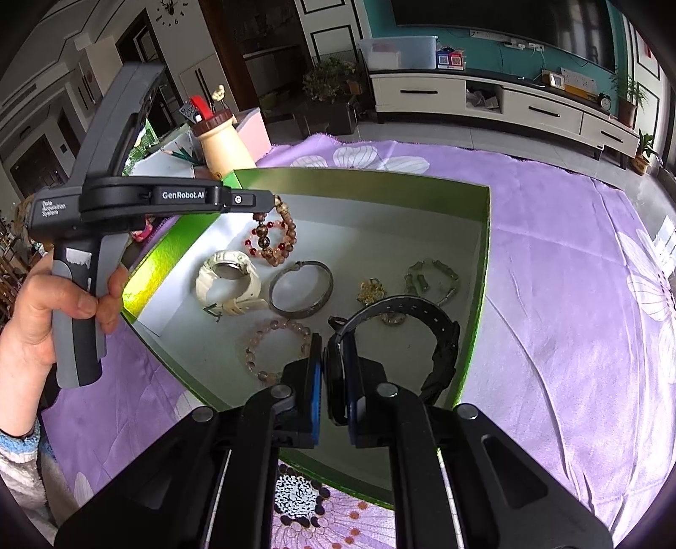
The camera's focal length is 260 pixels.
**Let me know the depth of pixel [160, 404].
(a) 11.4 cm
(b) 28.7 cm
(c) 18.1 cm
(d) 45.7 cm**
(c)

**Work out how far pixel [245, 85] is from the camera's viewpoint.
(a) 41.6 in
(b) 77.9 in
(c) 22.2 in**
(b)

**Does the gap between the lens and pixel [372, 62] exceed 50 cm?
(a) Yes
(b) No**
(a)

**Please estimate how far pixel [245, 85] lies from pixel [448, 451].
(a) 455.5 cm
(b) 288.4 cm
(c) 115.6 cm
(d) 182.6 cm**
(b)

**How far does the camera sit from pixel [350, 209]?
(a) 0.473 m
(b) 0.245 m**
(b)

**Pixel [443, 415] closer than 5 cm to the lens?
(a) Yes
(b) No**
(b)

